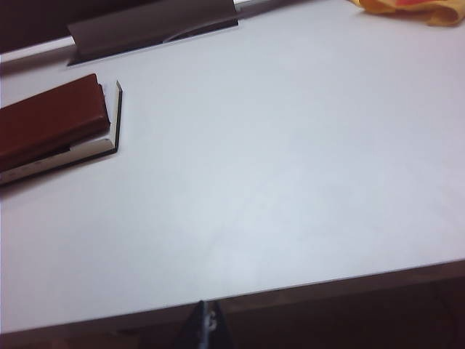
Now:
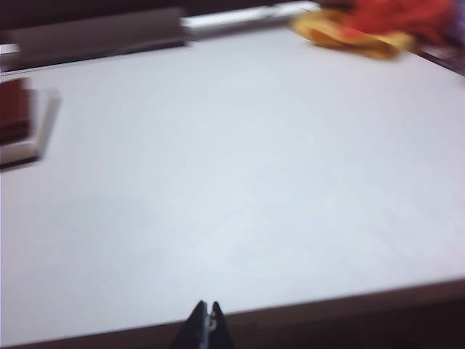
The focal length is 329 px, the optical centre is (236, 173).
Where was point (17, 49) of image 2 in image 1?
[72, 42]
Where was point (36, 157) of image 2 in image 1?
[115, 149]
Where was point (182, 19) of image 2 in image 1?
out of view
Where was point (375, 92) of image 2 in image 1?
[432, 61]
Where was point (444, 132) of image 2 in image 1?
out of view
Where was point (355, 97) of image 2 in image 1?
[411, 68]
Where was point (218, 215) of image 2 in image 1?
[284, 198]
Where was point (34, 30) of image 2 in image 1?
[87, 23]
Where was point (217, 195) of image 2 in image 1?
[281, 179]
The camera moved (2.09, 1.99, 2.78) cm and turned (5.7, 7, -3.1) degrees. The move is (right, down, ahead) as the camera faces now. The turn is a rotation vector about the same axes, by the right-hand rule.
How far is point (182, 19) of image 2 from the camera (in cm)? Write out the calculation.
In image 1: out of view, so can't triangulate
Depth ~ 71.6 cm
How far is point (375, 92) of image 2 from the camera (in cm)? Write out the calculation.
In image 1: (432, 61)
Lens distortion: small
With the camera's turn undone = (432, 61) rotated by (-5.7, -7, 3.1) degrees = (381, 111)
Disparity in y = 111 - 92 = 19 px
Pixels from centre = 111 - 173 = -62 px
Depth = (focal length * move down - pixels from centre * move ahead) / disparity = (329 * 1.99 - (-62) * 2.78) / 19 = (654.71 - (-172.36)) / 19 = 827.07 / 19 = 43.5 cm
